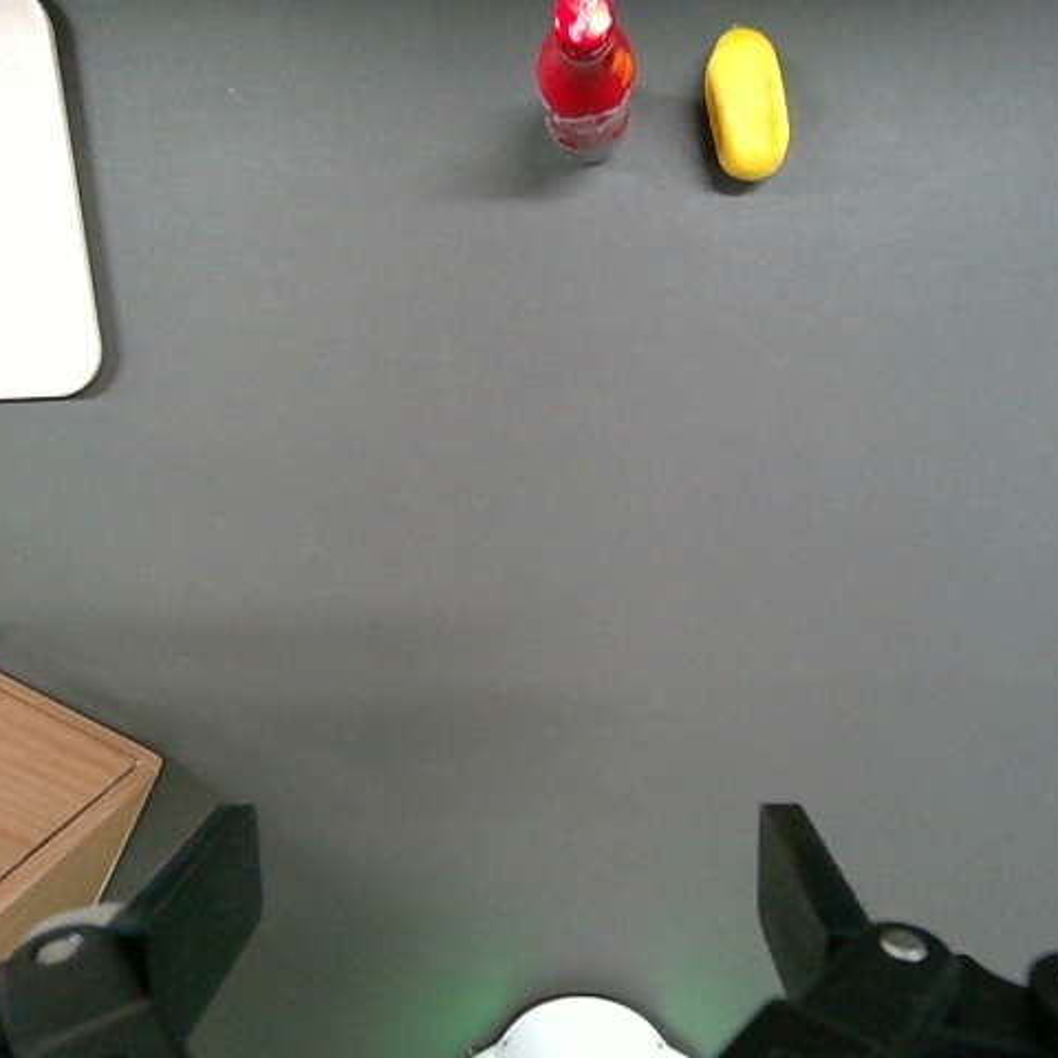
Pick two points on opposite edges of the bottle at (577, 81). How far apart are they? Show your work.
Real span ≈ 5.0 cm
Edges: (536, 81), (633, 81)
Span in pixels = 633 - 536 = 97 px
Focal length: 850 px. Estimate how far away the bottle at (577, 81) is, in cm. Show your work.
Distance = focal length × real span / span in pixels = 850 × 5.0 / 97 = 43.8 cm
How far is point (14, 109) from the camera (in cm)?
55.3
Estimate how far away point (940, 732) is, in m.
0.628
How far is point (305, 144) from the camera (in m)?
0.556
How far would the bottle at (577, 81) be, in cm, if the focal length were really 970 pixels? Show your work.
Distance = focal length × real span / span in pixels = 970 × 5.0 / 97 = 50.0 cm
